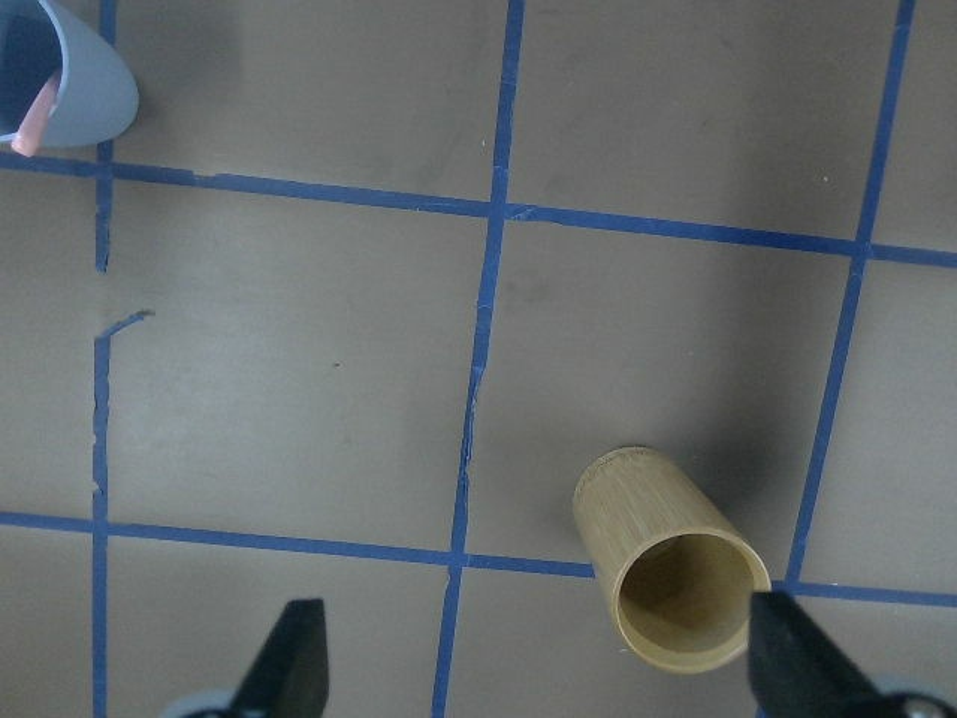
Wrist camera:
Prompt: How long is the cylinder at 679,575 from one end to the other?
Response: 0.142 m

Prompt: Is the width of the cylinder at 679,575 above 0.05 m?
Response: yes

